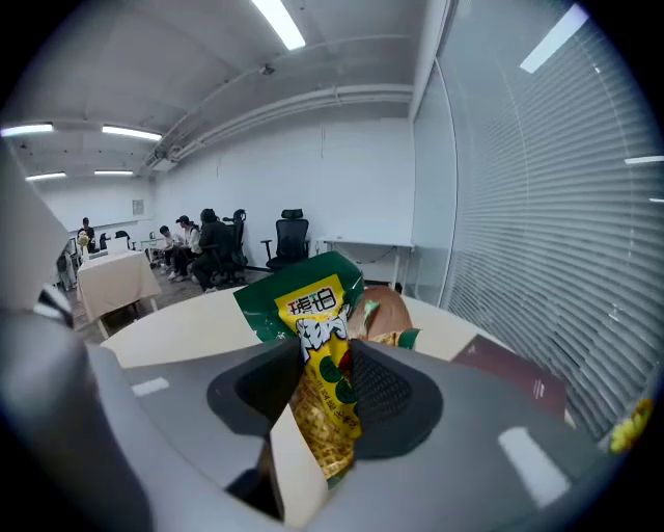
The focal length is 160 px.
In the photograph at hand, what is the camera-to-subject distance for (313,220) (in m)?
2.47

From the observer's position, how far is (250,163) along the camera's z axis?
2603 millimetres

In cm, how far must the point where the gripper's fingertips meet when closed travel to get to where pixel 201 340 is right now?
34.7

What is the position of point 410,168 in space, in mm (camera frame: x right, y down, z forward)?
(1111, -1285, 1835)

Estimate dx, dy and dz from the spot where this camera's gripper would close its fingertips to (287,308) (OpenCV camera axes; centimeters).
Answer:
(-2.4, -1.9, 0.6)

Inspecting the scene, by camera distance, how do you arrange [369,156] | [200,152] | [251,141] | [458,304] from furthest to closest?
[200,152] → [251,141] → [369,156] → [458,304]

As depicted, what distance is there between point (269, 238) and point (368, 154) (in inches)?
86.75

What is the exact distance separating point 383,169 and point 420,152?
61.5 cm

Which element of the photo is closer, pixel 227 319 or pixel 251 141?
pixel 227 319

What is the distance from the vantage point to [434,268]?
1.16 m

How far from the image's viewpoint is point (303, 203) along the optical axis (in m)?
2.47

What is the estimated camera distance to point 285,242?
2.37m

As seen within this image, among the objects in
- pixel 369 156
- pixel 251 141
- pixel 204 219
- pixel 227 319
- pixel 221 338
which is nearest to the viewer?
pixel 221 338

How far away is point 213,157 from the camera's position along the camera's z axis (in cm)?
279.4

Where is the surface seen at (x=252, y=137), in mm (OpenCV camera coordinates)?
(-1555, -2508, 2477)

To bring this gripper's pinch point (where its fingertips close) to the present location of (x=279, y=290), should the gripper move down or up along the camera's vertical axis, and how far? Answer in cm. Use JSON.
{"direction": "up", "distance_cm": 3.1}

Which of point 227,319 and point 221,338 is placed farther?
point 227,319

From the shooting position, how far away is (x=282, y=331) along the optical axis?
0.11 metres

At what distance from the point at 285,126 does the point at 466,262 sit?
332.9 centimetres

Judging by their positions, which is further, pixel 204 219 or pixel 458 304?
pixel 204 219

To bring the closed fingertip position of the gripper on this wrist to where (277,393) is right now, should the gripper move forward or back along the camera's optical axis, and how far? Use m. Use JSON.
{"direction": "back", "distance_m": 0.031}

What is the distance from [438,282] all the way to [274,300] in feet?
4.22

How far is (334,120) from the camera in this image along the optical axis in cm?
205.5

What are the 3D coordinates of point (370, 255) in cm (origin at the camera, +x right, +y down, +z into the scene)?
(58.6, -10.0, 218.7)

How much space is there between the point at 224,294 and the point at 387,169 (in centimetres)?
236.4

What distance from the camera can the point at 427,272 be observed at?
4.209 feet

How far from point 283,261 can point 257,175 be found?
1.85 metres
